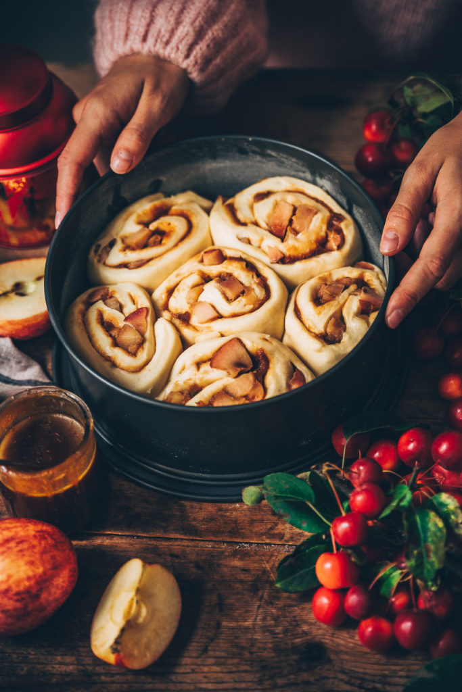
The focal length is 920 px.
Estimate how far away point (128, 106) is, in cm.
68.4
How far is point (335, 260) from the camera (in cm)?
65.4
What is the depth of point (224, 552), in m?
0.59
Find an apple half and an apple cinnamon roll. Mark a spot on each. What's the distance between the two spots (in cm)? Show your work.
Apple half: pixel (136, 615), depth ≈ 54.1 cm
Apple cinnamon roll: pixel (235, 372), depth ≈ 59.2 cm
Gap across the image ≈ 15.5 cm
Depth gap = 59.2 − 54.1 = 5.1 cm
Distance = √(gap across the image² + depth gap²) = √(15.5² + 5.1²) = 16.3 cm
